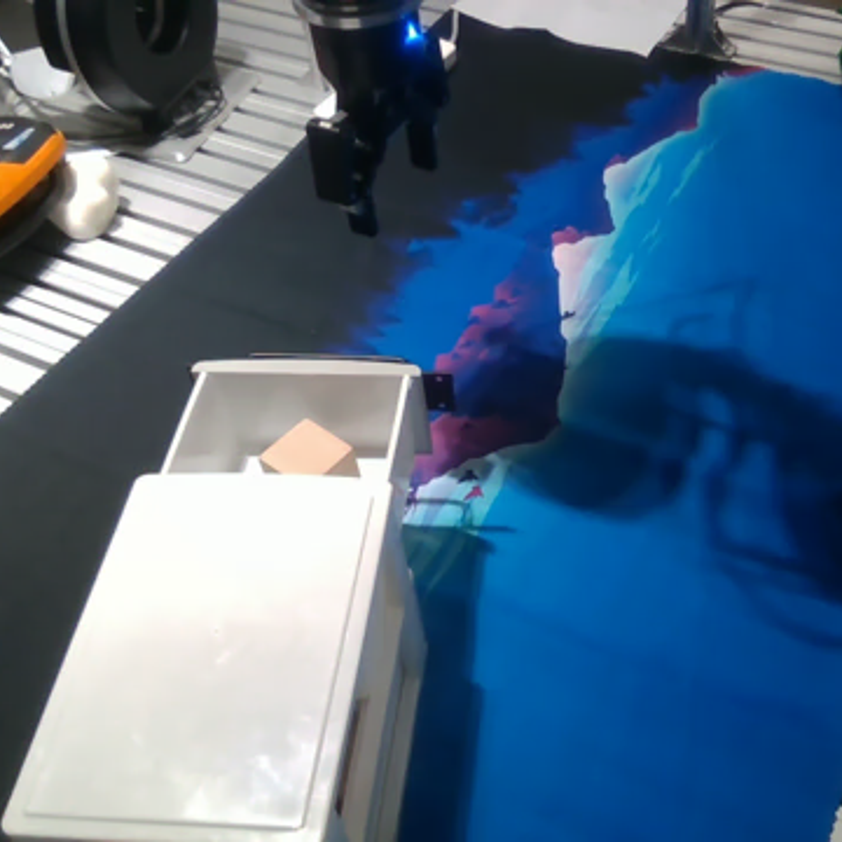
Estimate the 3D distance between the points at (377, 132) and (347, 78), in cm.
4.6
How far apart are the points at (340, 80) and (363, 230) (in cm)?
11.2
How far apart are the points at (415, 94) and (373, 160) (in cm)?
6.1
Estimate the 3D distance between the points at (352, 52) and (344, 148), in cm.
6.2
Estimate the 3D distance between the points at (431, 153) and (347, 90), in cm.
12.7
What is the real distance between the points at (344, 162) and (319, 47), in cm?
7.6
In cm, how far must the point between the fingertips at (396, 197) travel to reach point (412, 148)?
4.6
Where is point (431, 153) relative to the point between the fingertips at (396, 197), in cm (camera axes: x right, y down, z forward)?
2.6, -3.7, 1.0
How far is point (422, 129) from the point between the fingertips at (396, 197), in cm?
5.6
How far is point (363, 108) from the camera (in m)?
0.736
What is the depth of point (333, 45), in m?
0.704
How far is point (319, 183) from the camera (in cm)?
75.1
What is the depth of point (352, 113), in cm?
73.6
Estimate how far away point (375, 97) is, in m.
0.744
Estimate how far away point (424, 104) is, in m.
0.795
